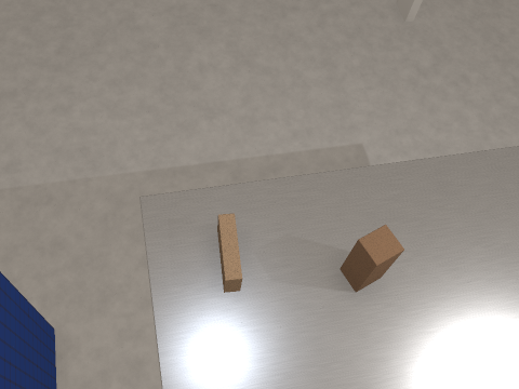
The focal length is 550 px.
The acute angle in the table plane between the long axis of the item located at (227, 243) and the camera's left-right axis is 83 degrees.
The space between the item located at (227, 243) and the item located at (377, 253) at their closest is 19.7 cm.
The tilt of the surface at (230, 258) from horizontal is 0 degrees.
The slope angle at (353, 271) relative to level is 90 degrees.
